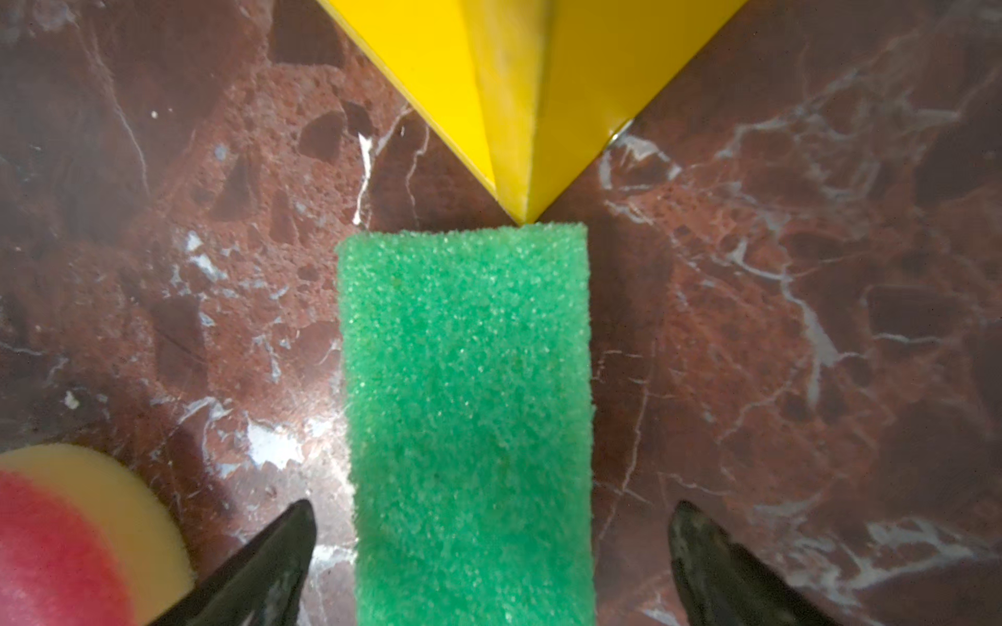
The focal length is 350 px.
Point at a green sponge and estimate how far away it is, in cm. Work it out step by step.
Position in the image: (466, 380)
Edges: (347, 431), (592, 424)
Apparent size = √((592 - 347)² + (431 - 424)²) = 245 px
True size ≈ 6.7 cm
Distance = focal length × true size / apparent size = 350 × 6.7 / 245 = 9.6 cm
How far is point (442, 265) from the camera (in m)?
0.095
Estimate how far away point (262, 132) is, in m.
0.118
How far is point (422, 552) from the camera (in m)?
0.097
